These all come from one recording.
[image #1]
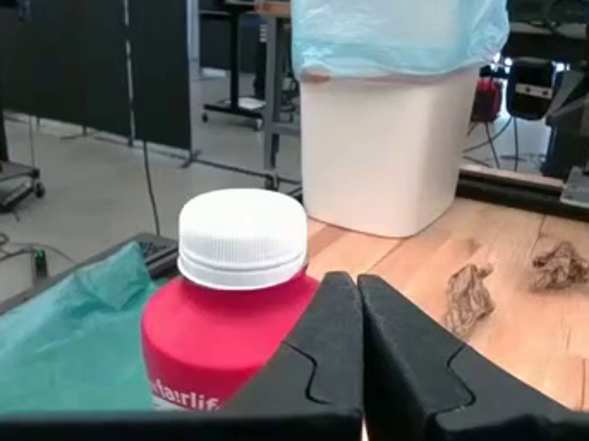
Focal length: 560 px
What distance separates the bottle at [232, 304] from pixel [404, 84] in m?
0.40
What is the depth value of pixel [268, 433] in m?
0.03
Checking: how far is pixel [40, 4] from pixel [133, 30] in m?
0.72
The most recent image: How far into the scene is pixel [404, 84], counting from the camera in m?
0.52
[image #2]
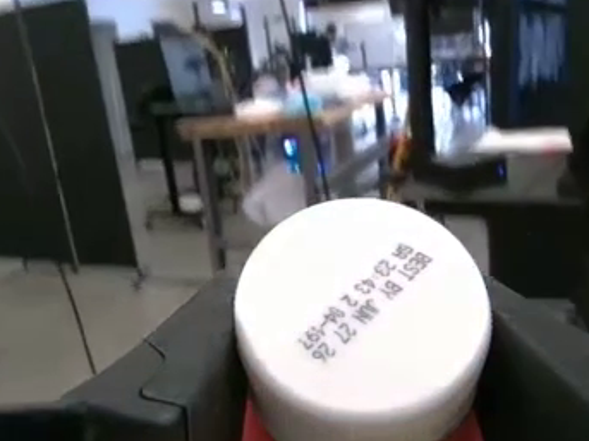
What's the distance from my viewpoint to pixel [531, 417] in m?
0.07
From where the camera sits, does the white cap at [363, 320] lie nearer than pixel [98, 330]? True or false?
true
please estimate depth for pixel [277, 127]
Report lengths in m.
2.49
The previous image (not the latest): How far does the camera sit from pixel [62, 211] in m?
2.67
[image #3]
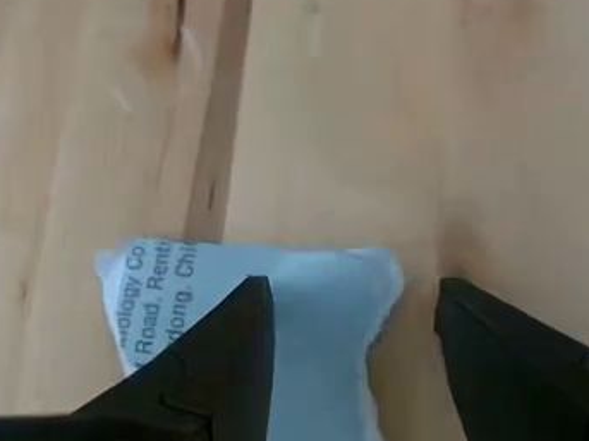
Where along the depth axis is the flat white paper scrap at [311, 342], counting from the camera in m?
0.11
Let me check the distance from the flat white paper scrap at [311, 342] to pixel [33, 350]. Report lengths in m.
0.06
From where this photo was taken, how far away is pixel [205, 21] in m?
0.13
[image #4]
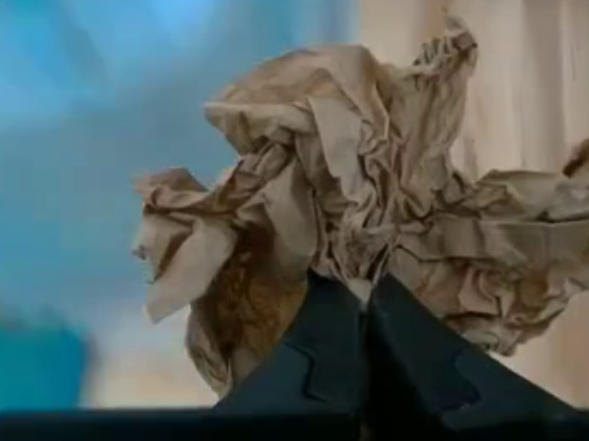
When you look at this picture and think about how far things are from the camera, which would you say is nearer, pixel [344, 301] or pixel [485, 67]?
pixel [344, 301]
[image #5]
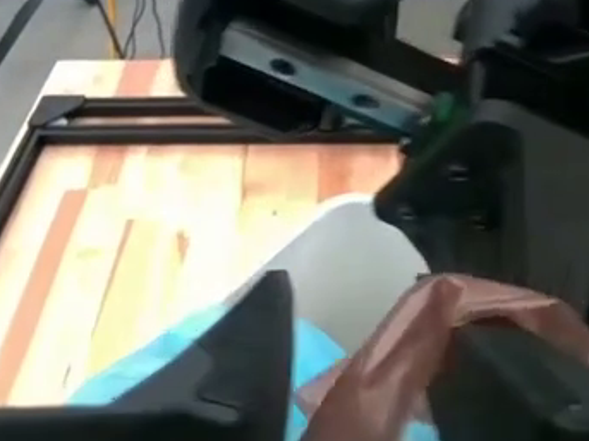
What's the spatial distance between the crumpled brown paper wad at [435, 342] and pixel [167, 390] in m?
0.04
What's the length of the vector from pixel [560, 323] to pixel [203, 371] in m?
0.06
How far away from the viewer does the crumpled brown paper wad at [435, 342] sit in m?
0.09
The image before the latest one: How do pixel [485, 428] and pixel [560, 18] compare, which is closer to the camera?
pixel [485, 428]
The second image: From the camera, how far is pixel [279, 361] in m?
0.08
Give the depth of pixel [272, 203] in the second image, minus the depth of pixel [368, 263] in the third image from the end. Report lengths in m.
2.81
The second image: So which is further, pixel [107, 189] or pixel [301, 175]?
pixel [107, 189]
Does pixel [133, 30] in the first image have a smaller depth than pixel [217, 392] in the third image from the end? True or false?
false
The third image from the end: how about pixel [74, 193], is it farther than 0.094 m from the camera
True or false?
true
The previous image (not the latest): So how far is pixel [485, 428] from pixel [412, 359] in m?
0.02
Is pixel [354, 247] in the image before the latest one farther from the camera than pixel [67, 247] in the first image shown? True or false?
false
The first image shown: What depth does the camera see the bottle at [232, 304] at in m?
0.17
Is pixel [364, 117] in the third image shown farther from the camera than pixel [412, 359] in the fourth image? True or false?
true
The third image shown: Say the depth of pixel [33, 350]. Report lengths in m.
0.13
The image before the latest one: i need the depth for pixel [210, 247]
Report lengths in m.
0.11
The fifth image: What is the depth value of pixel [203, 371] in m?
0.07
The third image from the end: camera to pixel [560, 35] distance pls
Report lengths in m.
0.12
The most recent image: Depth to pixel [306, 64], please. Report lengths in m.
0.12
